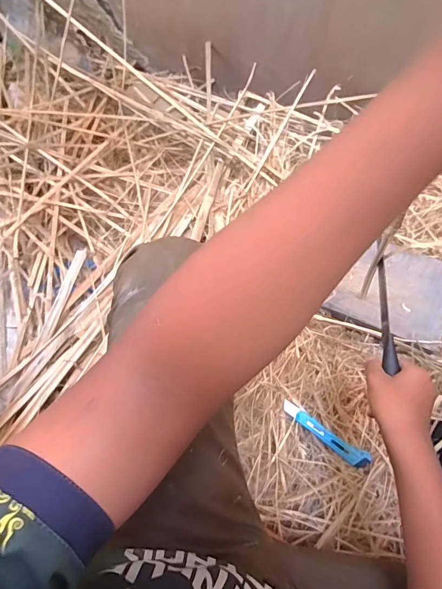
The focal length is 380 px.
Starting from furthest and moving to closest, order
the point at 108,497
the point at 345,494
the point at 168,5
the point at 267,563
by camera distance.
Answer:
the point at 168,5, the point at 345,494, the point at 267,563, the point at 108,497

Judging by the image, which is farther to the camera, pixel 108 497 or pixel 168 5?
pixel 168 5

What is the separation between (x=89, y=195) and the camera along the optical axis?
0.923 m

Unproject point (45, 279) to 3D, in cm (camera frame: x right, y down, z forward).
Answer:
(-39.2, -3.3, 83.9)

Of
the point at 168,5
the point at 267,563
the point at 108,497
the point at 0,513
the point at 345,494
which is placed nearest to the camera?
the point at 0,513

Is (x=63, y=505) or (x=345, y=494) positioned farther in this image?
(x=345, y=494)

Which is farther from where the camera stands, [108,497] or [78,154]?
[78,154]

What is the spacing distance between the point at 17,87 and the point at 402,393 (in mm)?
1209

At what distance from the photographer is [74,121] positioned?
1003 millimetres

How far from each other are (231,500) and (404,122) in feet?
1.273

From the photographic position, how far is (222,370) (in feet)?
0.701

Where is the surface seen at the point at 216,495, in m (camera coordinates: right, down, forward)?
(-0.005, 0.212, 0.391)

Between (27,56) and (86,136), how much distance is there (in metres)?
0.310

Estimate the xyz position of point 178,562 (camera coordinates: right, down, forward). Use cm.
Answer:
(-3.8, 24.3, 33.3)

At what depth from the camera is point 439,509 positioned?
0.360 meters

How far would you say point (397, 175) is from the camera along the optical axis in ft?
0.598

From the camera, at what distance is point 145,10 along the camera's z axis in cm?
99.7

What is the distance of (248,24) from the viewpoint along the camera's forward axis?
911 mm

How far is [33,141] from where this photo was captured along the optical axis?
0.920 metres

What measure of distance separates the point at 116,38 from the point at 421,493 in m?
1.311

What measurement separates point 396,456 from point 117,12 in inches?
48.70

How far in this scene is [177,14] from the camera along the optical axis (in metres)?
0.971

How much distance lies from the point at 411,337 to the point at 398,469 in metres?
0.350
